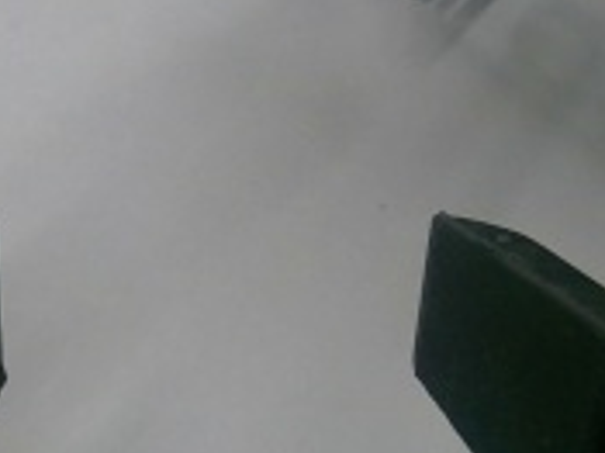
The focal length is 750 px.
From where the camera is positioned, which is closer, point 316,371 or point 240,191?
point 316,371

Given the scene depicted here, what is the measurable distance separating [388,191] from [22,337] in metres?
0.144

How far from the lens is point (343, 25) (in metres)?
0.324

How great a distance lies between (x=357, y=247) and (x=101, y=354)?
98 millimetres

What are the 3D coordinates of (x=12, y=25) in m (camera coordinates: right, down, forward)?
(-0.098, -0.069, 0.243)

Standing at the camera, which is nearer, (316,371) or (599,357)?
(599,357)

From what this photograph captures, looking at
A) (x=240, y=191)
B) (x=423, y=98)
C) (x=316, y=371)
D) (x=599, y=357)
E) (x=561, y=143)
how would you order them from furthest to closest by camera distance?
1. (x=561, y=143)
2. (x=423, y=98)
3. (x=240, y=191)
4. (x=316, y=371)
5. (x=599, y=357)

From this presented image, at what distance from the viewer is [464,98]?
330 millimetres

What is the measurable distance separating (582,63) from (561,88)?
2.9 centimetres

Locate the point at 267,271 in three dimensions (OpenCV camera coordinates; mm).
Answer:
(-11, 14, 233)

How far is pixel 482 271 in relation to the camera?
98 mm

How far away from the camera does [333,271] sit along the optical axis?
245mm

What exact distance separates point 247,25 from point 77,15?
6.8 centimetres

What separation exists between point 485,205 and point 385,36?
8.6 centimetres

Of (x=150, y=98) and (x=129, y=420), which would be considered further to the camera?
(x=150, y=98)

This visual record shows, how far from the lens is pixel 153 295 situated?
0.209m

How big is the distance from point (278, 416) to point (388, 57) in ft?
0.570

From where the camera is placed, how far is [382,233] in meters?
0.265

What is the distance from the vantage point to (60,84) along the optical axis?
0.237 m

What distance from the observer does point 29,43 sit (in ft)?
0.792

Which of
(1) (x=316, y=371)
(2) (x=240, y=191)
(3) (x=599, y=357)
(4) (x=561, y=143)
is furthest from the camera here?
(4) (x=561, y=143)

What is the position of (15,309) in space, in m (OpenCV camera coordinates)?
(-0.075, 0.022, 0.187)

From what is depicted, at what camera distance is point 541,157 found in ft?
1.085
